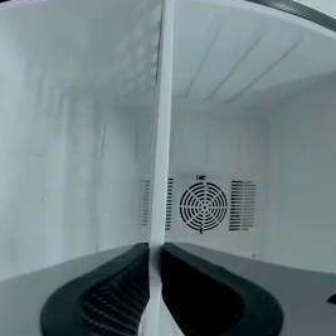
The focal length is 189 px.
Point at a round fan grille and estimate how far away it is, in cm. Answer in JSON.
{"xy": [203, 205], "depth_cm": 30.0}
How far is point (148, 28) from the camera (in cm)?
14.8
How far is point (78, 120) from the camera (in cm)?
30.5
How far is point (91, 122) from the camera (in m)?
0.308
